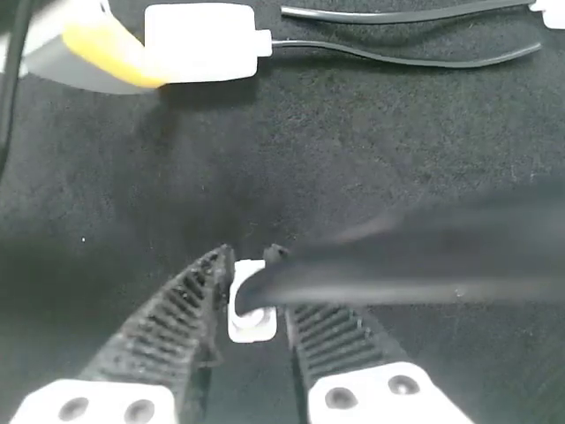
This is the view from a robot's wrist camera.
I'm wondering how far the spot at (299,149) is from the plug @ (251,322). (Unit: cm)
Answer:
10.4 cm
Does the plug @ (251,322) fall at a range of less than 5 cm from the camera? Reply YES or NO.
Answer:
NO
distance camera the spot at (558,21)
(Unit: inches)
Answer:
8.2 in
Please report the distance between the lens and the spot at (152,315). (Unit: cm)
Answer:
9.7 cm
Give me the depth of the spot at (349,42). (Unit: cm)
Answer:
20.5 cm
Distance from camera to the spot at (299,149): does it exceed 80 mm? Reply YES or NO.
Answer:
YES
